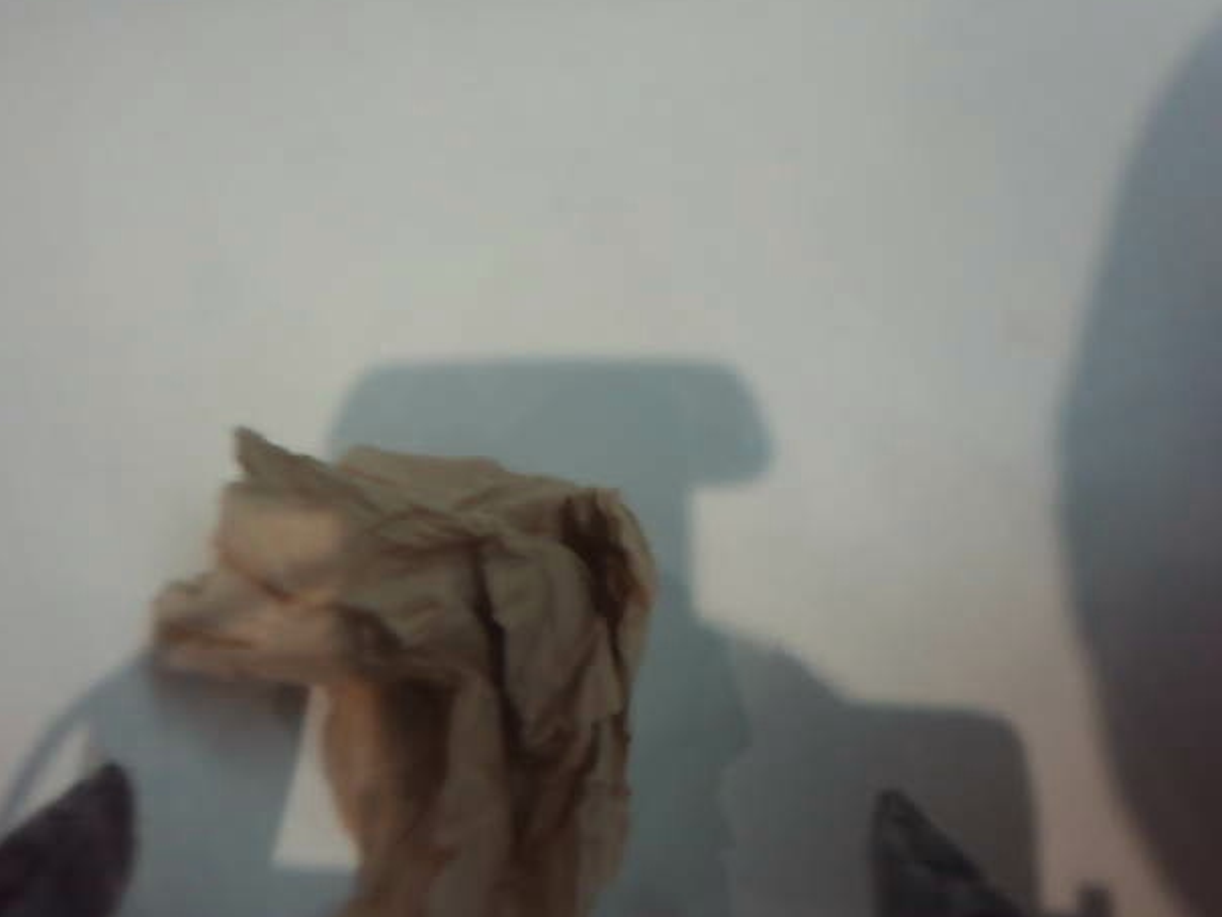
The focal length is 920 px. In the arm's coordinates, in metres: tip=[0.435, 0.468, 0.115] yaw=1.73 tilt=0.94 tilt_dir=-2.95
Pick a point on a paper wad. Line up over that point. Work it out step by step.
Paper wad: at (460, 600)
Where the gripper would land: (538, 801)
Offset right in the picture ~ -0.011 m
Offset up in the picture ~ 0.026 m
Picture right, in the arm's axes = (cos(yaw), sin(yaw)) = (cos(1.73), sin(1.73)) = (-0.159, 0.987)
Picture up, in the arm's axes = (-sin(yaw), cos(yaw)) = (-0.987, -0.159)
Move = offset right * picture right + offset up * picture up = -0.011 * (-0.159, 0.987) + 0.026 * (-0.987, -0.159) = (-0.024, -0.015) m
Target = tip + move = (0.435, 0.468) + (-0.024, -0.015) = (0.411, 0.453) m
Distance to move = sqrt((-0.024)**2 + (-0.015)**2) = 0.028 m
Lined up before the move (within 0.02 m)? 0.028 >= 0.02, so no
